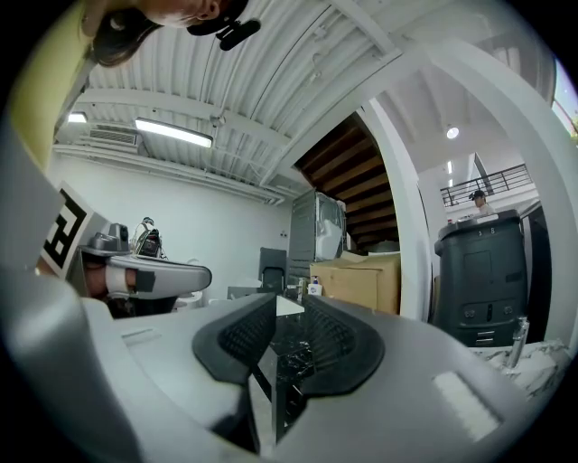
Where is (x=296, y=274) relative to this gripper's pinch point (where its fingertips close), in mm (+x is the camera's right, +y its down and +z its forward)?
(74, 468, 1407)

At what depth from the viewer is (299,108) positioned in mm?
1332

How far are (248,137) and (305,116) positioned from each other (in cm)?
91.6

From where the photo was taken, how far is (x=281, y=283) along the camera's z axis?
284.3 centimetres

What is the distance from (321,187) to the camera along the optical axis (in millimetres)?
2349

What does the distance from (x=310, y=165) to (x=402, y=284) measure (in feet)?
6.577

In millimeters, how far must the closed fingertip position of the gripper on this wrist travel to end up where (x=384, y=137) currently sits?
1263

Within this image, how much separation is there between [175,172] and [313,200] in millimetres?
2508

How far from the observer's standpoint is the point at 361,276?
610mm

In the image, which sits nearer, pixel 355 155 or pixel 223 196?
pixel 355 155

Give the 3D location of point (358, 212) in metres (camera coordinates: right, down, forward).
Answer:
(1.223, -0.301, 2.297)

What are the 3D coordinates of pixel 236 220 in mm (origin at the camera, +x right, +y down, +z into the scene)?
(-1156, -183, 2775)

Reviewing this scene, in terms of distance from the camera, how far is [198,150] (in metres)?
1.997

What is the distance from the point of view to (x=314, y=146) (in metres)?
1.936

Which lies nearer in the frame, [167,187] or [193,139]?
[193,139]

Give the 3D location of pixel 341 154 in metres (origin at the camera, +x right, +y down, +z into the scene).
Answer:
(0.729, -1.068, 1.751)

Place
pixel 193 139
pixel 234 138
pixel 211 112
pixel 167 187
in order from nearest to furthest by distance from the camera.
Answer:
pixel 211 112, pixel 193 139, pixel 234 138, pixel 167 187

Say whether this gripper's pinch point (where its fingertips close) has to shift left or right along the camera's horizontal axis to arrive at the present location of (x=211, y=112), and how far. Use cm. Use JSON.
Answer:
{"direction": "left", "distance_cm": 95.1}

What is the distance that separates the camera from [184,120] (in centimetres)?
136.9

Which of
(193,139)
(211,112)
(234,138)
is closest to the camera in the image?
(211,112)

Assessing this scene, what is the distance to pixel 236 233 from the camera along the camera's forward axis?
2.722 m

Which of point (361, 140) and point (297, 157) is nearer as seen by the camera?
point (361, 140)

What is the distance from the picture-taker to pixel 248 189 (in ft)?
8.507

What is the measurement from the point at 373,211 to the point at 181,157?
3746mm

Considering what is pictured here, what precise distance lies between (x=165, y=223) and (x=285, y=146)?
2513 mm

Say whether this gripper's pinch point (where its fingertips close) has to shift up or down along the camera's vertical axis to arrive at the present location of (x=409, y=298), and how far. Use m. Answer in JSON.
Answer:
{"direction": "down", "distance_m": 0.322}

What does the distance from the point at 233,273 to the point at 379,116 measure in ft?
10.475
